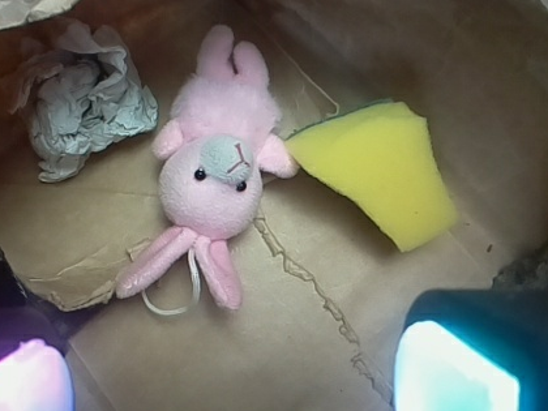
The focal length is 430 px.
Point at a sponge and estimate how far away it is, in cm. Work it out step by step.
Location: (369, 154)
Endpoints: (349, 114), (393, 241)
Apparent span = √((393 - 349)² + (241 - 114)²) = 134 px
Actual span ≈ 5.0 cm
Distance from the camera = focal length · actual span / apparent span = 430 · 5.0 / 134 = 16.0 cm
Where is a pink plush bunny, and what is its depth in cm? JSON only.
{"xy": [215, 141], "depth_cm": 14.7}
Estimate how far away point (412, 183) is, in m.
0.154
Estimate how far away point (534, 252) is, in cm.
16.5
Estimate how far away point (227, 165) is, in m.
0.143
